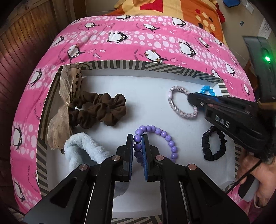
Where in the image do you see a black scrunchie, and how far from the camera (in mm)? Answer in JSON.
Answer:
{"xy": [214, 146], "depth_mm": 153}

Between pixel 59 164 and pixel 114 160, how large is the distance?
0.116 metres

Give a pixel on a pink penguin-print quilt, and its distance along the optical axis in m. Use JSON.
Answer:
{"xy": [155, 39], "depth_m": 0.230}

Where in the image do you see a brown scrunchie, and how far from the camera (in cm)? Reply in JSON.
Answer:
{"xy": [100, 110], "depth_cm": 13.1}

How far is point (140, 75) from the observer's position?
0.181 m

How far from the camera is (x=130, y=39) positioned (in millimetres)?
223

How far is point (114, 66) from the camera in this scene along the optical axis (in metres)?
0.160

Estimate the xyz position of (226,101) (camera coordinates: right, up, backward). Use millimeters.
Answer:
(149, 19, -128)

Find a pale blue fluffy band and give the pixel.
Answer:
(82,150)

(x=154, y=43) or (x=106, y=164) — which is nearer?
(x=106, y=164)

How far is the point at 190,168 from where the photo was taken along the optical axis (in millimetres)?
59

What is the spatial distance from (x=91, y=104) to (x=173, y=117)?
5.00 inches

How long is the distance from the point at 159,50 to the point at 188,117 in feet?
0.566

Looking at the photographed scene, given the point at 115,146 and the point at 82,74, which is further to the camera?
the point at 82,74

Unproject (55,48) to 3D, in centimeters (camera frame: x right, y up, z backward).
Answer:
(-21.8, 17.3, -18.4)

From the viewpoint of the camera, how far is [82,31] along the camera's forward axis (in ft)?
0.706

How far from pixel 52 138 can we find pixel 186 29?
0.446m

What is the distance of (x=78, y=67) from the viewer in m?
0.140

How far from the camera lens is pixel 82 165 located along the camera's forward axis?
0.206ft

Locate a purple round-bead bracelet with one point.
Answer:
(163,134)

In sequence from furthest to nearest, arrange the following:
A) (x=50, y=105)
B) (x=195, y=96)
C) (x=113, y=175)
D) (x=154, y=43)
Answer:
(x=154, y=43) → (x=195, y=96) → (x=50, y=105) → (x=113, y=175)

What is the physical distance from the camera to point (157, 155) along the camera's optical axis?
0.252 feet

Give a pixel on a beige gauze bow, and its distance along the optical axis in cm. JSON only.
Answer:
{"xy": [64, 106], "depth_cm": 11.3}
